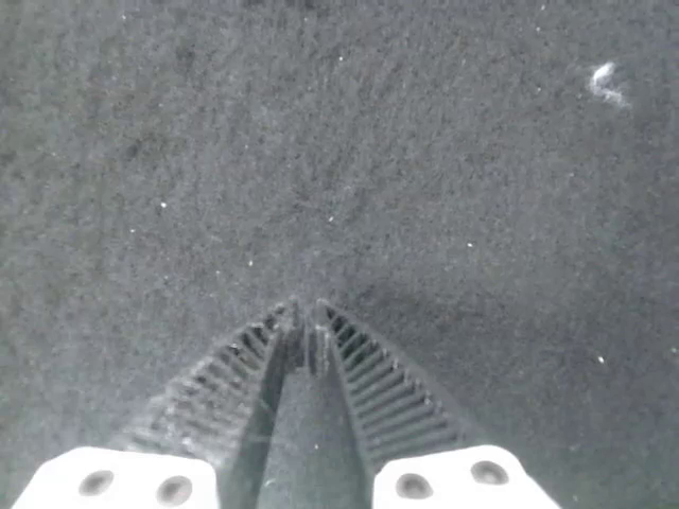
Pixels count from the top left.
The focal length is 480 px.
I'd like the distance from the camera to the surface at x=241, y=259. I need it in cm.
=> 14
The surface at x=663, y=388 is how far from the camera? I need it in cm.
=> 13
Camera-to-surface at x=481, y=107 range? I need it in cm.
=> 14
Determine whether the surface at x=299, y=109 is located at a distance greater than 20 centimeters from the camera.
=> No.
What is the distance between the camera and the surface at x=436, y=259? I need it in cm.
=> 13
What's the length of the vector from the surface at x=436, y=259 to the surface at x=241, y=259? I need it in cm.
=> 5
Judge whether the surface at x=608, y=451 lies more than 5.9 centimeters away from the camera.
=> Yes.
